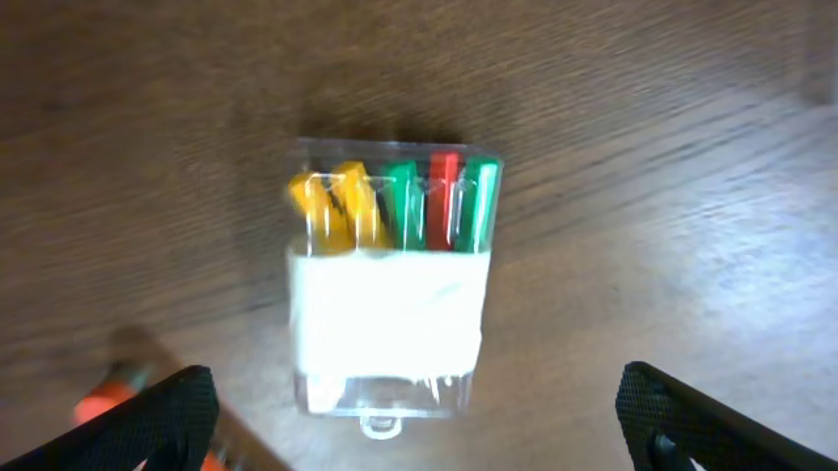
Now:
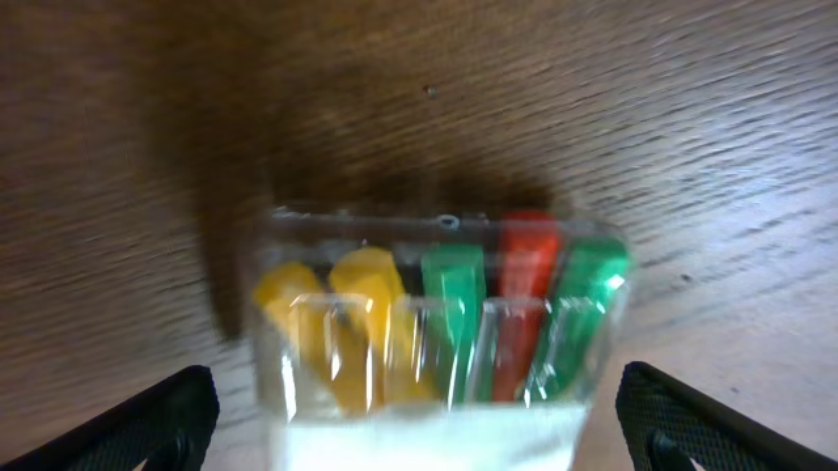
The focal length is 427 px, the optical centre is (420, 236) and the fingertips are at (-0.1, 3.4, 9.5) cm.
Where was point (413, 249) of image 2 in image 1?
[375, 159]
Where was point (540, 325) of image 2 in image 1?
[449, 196]
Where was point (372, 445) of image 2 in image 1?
[354, 273]
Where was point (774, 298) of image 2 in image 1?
[625, 213]
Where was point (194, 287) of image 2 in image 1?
[250, 198]
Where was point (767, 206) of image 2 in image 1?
[602, 145]
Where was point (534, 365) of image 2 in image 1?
[449, 226]
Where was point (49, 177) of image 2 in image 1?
[179, 127]
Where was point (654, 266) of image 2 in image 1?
[536, 187]
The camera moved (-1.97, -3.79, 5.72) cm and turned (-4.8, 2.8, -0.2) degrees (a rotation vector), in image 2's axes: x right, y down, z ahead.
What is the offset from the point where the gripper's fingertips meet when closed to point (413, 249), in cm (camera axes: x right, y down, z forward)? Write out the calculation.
Match in image 1: (375, 159)
Lens distortion: small
Without the rotation = (375, 159) rotated by (4.8, -2.8, 0.2) degrees = (353, 121)
Parallax in y = 121 - 249 = -128 px
Pixels from centre = 121 - 236 = -115 px
Depth = (focal length · move down - pixels from centre · move ahead) / parallax = (427 · (-3.79) - (-115) · 5.72) / (-128) = (-1618.33 - (-657.8)) / (-128) = -960.53 / (-128) = 7.5 cm
Right of the camera = (x - centre x) · depth / focal length = (413 - 420) · 7.5 / 427 = -0.1 cm
Down from the camera = (y - centre y) · depth / focal length = (249 - 236) · 7.5 / 427 = 0.2 cm
From the fingertips = (right, down, depth) - fingertips = (-0.1, 0.2, 7.5) - (-0.1, 3.4, 9.5) = (0.0, -3.2, -2.0) cm
Between the fingers? no
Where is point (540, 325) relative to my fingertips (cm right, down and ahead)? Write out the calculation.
Match in image 1: (449, 196)
Lens distortion: small
Without the rotation = (449, 196) rotated by (4.8, -2.8, 0.2) degrees = (428, 160)
Parallax in y = 160 - 325 = -165 px
Pixels from centre = 160 - 236 = -76 px
Depth = (focal length · move down - pixels from centre · move ahead) / parallax = (427 · (-3.79) - (-76) · 5.72) / (-165) = (-1618.33 - (-434.72)) / (-165) = -1183.61 / (-165) = 7.2 cm
Right of the camera = (x - centre x) · depth / focal length = (540 - 420) · 7.2 / 427 = 2.0 cm
Down from the camera = (y - centre y) · depth / focal length = (325 - 236) · 7.2 / 427 = 1.5 cm
From the fingertips = (right, down, depth) - fingertips = (2.0, 1.5, 7.2) - (-0.1, 3.4, 9.5) = (2.1, -1.9, -2.3) cm
Between the fingers? no
